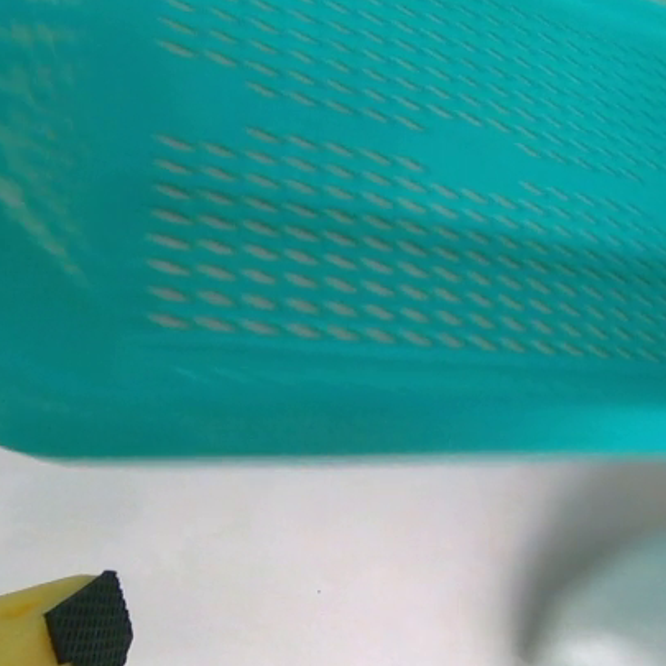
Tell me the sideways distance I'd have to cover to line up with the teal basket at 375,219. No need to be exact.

left: 15 mm

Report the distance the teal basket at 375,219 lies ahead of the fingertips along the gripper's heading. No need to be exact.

about 182 mm

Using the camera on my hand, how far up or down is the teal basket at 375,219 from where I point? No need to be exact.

up: 14 mm

